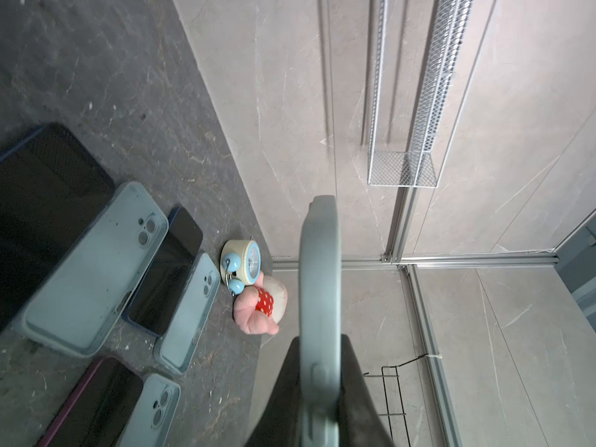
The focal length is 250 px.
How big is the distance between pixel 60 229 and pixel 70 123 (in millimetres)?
85

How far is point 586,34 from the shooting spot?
0.343 meters

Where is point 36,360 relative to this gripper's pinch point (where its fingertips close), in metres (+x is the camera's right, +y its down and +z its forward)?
(-0.201, 0.048, 0.115)

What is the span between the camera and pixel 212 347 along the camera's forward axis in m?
0.462

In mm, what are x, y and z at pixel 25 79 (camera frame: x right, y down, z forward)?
(-200, -100, 201)

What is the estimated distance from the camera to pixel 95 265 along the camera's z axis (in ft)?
0.832

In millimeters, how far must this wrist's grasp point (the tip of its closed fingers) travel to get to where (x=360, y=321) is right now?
732

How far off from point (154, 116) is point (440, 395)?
2.593 ft

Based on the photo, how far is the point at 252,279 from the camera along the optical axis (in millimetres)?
510

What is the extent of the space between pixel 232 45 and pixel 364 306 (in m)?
0.719

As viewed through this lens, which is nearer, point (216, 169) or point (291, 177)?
point (216, 169)

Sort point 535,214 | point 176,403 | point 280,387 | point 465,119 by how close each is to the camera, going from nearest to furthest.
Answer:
1. point 280,387
2. point 176,403
3. point 465,119
4. point 535,214

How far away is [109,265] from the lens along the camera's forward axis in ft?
0.881

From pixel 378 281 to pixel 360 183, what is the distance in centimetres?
36.7

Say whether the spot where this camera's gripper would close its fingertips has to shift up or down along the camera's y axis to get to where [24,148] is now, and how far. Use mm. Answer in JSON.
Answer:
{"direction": "up", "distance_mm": 98}

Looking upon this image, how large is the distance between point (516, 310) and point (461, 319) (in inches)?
6.58

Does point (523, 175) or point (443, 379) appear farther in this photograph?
point (443, 379)

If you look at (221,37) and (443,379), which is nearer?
(221,37)

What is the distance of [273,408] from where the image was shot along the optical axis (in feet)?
0.211

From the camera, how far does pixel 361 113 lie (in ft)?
1.602

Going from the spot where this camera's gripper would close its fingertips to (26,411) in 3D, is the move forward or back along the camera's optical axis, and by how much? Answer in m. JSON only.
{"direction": "forward", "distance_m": 0.110}

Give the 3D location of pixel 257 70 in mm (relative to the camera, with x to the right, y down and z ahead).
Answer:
(-71, -258, 450)

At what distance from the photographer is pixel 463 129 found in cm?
48.4

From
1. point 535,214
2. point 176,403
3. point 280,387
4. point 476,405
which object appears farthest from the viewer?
point 535,214

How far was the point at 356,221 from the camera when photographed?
72.8cm

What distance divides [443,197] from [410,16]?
0.413 m

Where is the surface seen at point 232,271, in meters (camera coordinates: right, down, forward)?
(-0.118, 0.082, 0.480)
